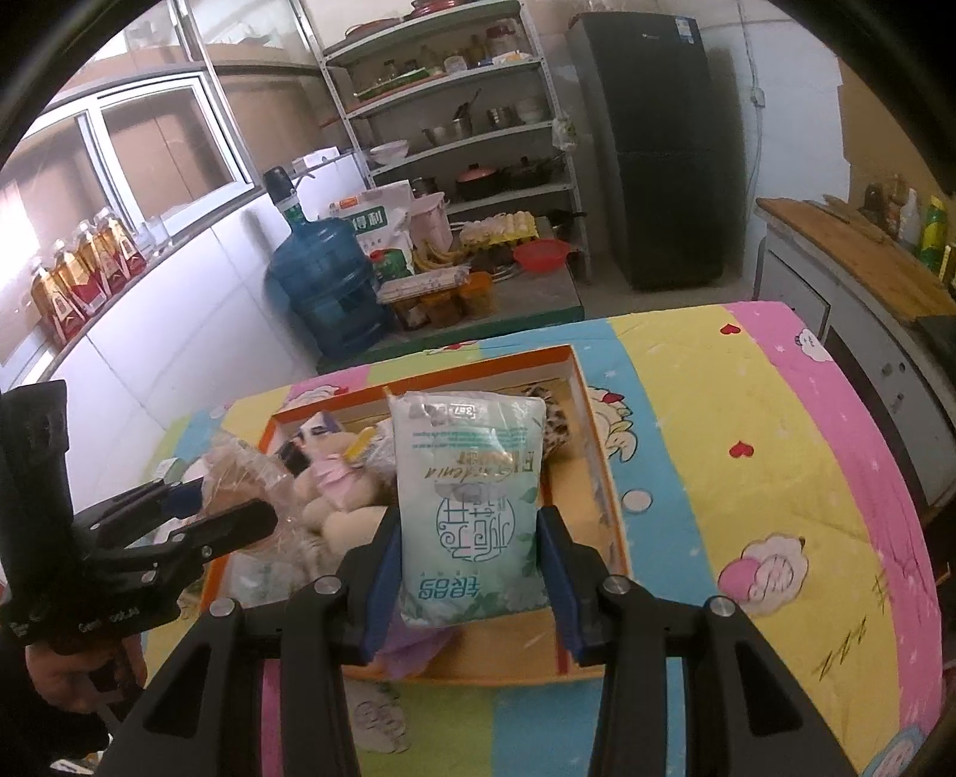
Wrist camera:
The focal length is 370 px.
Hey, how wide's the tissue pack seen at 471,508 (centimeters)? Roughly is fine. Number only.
4

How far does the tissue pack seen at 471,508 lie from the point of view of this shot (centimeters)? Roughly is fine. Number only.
11

